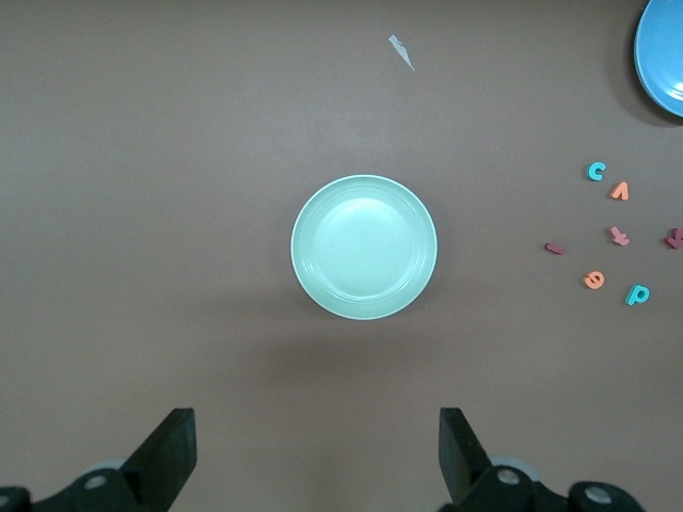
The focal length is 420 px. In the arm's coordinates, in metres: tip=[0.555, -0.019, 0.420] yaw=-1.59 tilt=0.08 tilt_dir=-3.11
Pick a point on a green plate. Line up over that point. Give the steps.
Green plate: at (364, 235)
Going straight down, the gripper lands at: (336, 256)
Offset right in the image ~ 0.039 m
Offset up in the image ~ 0.029 m
Image right, in the arm's axes = (cos(yaw), sin(yaw)) = (cos(-1.59), sin(-1.59)) = (-0.019, -1.000)
Image up, in the arm's axes = (-sin(yaw), cos(yaw)) = (1.000, -0.019)
Move = offset right * image right + offset up * image up = 0.039 * (-0.019, -1.000) + 0.029 * (1.000, -0.019) = (0.028, -0.040) m
Target = tip + move = (0.555, -0.019) + (0.028, -0.040) = (0.583, -0.059) m
Length of the move = sqrt(0.028**2 + (-0.040)**2) = 0.049 m
Lined up before moving (within 0.02 m)? 0.049 >= 0.02, so no
